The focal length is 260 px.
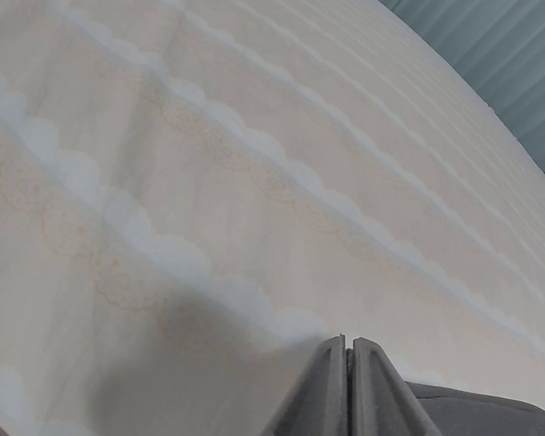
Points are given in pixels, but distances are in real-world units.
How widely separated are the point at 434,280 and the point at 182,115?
0.182m

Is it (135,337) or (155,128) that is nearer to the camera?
(135,337)

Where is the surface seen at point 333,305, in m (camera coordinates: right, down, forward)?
(0.027, 0.041, 0.119)

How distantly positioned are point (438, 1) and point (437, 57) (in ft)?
1.630

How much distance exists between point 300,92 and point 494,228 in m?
0.258

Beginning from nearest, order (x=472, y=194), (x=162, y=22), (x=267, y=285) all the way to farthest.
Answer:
(x=267, y=285)
(x=162, y=22)
(x=472, y=194)

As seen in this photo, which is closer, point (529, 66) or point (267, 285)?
point (267, 285)

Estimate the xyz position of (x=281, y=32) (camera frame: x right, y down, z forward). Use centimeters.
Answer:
(-0.1, -18.2, 23.4)

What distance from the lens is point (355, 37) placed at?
1.102 feet

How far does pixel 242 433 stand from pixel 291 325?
0.045m

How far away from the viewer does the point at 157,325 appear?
90 mm

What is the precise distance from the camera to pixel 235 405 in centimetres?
8.6

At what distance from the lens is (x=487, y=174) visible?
0.309 m

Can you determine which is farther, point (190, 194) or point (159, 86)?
point (159, 86)

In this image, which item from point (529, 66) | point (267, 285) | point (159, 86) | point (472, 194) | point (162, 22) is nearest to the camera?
point (267, 285)

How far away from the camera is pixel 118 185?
0.352 ft

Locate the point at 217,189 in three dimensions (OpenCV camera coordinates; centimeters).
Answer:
(-2.5, -1.3, 12.5)

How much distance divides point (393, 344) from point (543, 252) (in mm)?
417

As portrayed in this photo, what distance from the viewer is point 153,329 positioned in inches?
3.51

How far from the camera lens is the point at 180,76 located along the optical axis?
15.0 cm

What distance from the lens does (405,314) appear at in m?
0.130

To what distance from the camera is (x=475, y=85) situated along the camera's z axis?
3.241 feet

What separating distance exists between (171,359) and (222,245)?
48 mm
